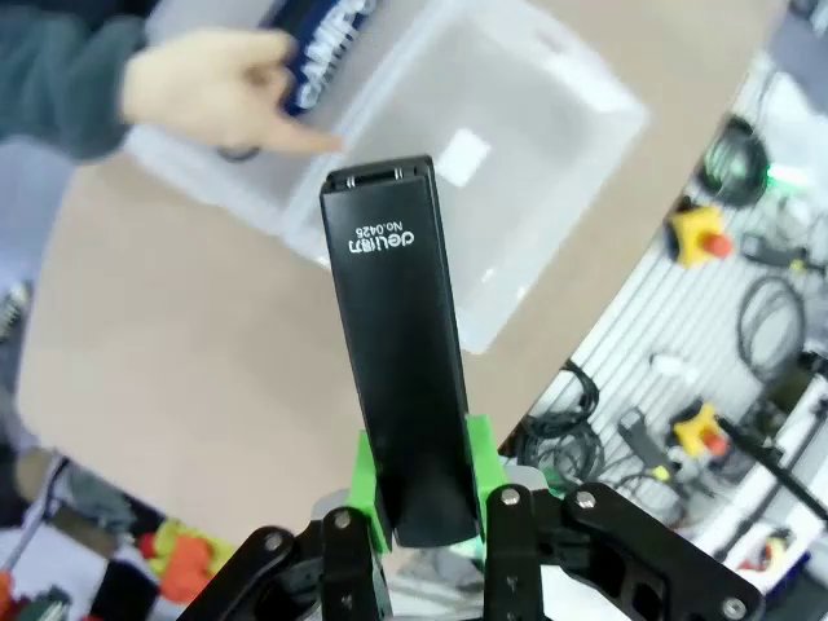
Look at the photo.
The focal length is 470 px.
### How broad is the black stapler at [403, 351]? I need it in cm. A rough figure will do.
It's about 3 cm across.

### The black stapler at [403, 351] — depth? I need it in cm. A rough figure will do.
Looks like 12 cm.

